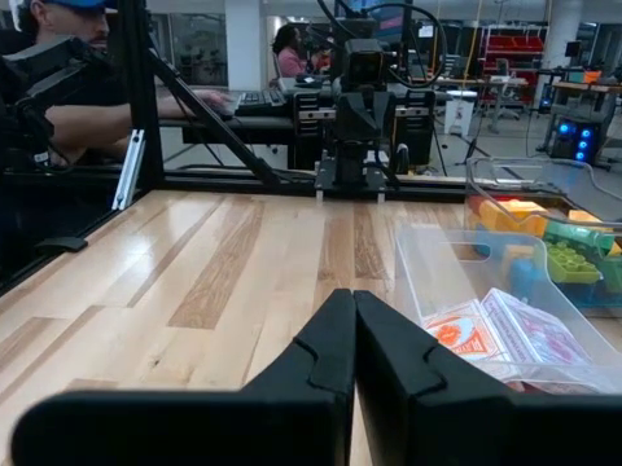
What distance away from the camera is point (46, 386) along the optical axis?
1.043ft

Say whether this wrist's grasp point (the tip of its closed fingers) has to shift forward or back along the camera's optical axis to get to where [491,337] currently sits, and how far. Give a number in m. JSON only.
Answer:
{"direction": "forward", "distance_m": 0.202}

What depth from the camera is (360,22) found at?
22.23 inches

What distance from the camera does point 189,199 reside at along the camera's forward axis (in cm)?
72.7

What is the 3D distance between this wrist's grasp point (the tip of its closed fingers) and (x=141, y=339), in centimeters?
31.9

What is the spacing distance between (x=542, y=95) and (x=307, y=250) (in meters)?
4.950

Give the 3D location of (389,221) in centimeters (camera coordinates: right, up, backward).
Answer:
(12.2, 1.7, -65.4)

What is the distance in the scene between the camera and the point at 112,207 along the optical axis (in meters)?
0.671

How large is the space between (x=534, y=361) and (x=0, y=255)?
590mm

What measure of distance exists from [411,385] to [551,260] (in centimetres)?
43.5

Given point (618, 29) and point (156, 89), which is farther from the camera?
point (618, 29)

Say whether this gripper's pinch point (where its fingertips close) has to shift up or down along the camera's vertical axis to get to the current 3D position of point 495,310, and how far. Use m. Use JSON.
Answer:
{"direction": "down", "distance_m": 0.042}

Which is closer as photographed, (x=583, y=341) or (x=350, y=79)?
(x=583, y=341)

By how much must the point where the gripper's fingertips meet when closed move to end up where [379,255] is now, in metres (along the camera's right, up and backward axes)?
(0.077, -0.010, -0.437)

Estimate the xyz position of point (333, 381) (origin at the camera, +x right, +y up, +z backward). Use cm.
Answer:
(0.3, -2.2, -6.1)

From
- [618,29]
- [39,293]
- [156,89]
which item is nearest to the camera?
[39,293]

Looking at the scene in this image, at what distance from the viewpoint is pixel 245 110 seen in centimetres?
121.6

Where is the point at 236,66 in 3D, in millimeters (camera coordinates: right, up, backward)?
(-777, 1741, -4407)

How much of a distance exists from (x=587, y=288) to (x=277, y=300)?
0.309 meters

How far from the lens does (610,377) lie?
27.3 centimetres

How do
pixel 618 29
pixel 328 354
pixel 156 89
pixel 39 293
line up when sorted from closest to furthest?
pixel 328 354
pixel 39 293
pixel 156 89
pixel 618 29

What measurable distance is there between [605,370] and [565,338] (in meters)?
0.035

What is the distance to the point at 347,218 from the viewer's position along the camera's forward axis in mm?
667

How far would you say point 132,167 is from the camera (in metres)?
0.707

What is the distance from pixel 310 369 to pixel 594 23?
5.544m

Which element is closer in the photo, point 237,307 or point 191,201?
point 237,307

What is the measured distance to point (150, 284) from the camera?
46.4 centimetres
